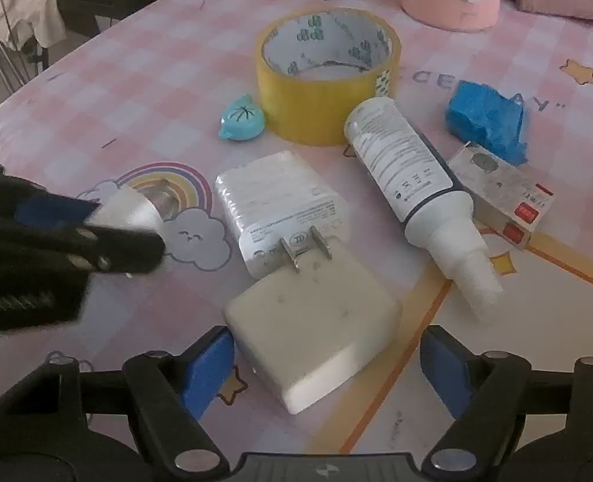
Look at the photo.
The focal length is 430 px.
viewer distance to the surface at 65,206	17cm.
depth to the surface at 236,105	25cm.
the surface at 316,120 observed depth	22cm.
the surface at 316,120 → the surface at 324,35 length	8cm.
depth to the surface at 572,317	16cm.
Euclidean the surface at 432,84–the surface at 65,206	23cm.
